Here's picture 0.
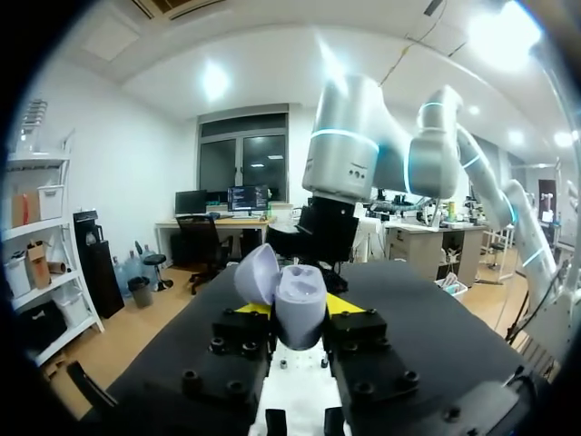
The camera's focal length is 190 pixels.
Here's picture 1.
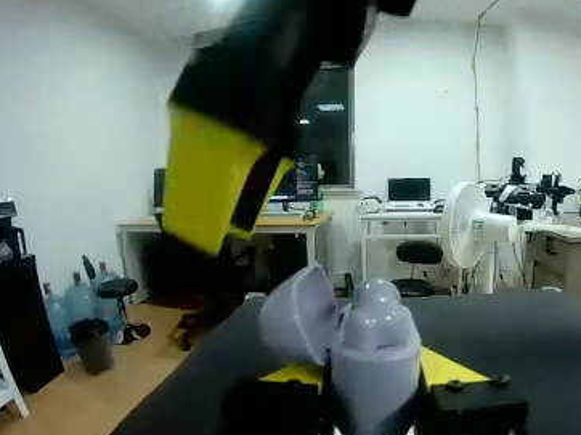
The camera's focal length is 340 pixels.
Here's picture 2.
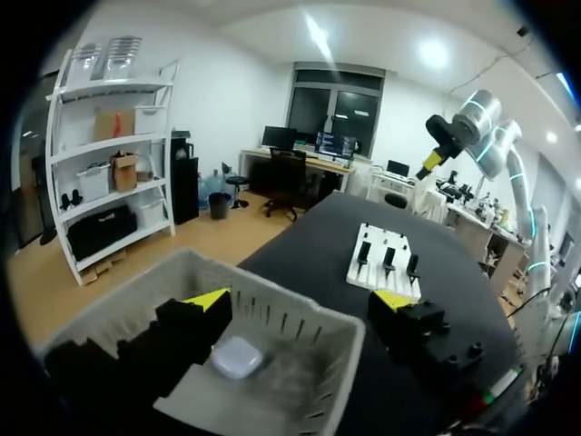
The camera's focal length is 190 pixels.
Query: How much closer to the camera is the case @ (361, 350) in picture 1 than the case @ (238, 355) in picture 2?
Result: 9cm
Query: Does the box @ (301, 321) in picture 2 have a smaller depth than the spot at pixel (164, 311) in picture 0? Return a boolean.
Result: true
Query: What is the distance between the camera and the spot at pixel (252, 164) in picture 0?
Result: 295cm
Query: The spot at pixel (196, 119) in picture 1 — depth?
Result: 8cm
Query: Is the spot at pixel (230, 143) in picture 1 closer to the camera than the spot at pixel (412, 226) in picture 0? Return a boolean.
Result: true
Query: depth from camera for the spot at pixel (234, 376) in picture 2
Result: 15cm
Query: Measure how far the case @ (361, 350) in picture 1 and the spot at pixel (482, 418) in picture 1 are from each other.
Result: 4cm
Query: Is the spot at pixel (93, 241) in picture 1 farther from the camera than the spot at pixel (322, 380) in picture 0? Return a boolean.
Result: true
